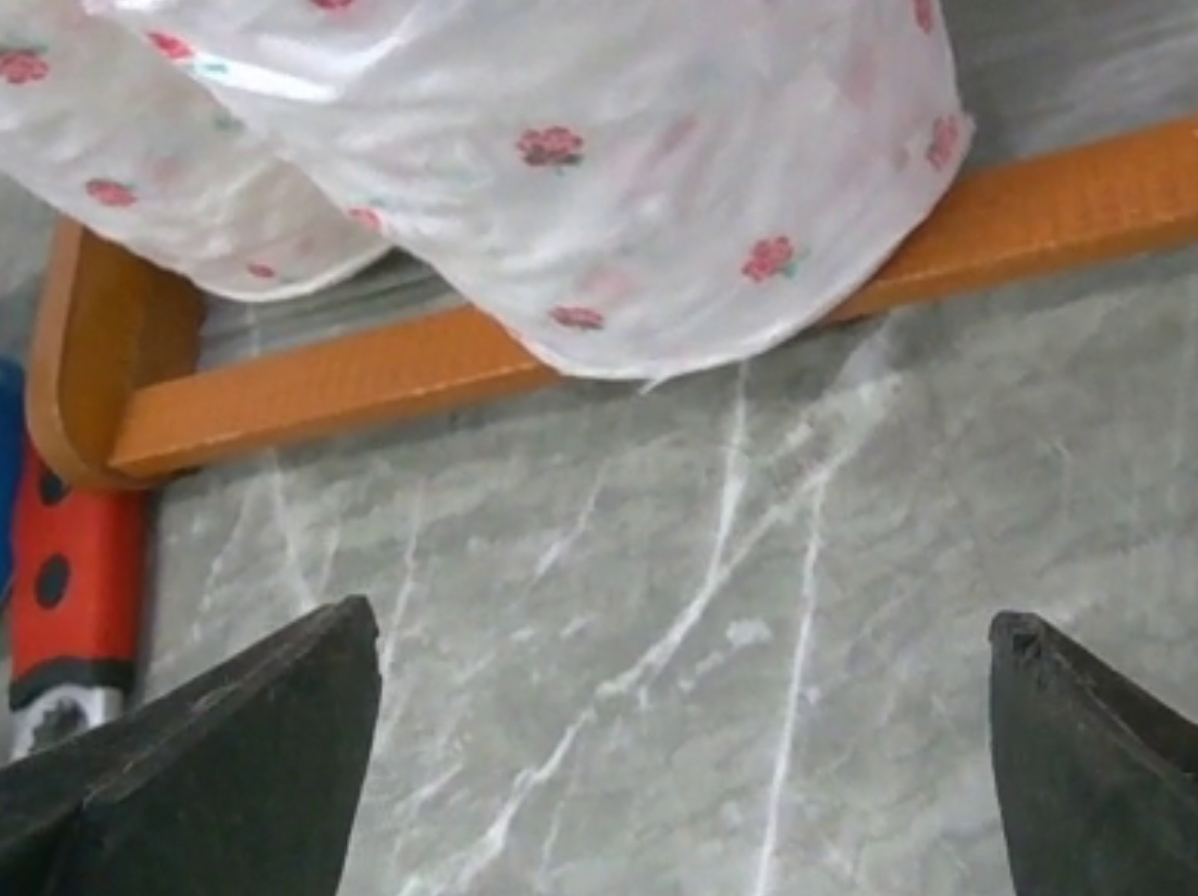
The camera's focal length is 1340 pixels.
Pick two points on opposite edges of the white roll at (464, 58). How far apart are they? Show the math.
Physical span ≈ 12.5 cm
Opposite edges: (180, 58), (950, 58)
Apparent span = 950 - 180 = 770 px
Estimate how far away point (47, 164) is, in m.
0.26
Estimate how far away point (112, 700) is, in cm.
31.9
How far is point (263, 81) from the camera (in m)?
0.18
